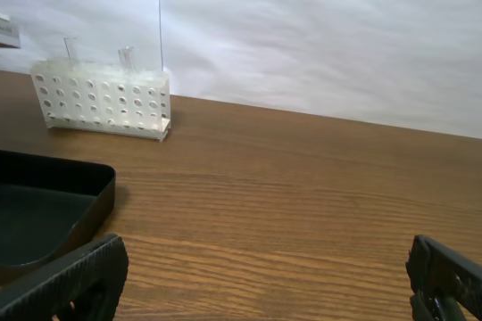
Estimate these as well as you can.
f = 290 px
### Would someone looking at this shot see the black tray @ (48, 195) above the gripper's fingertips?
Yes

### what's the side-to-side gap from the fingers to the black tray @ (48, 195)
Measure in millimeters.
left 258

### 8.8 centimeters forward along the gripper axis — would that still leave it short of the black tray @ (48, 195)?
Yes

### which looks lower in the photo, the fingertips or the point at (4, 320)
The point at (4, 320)

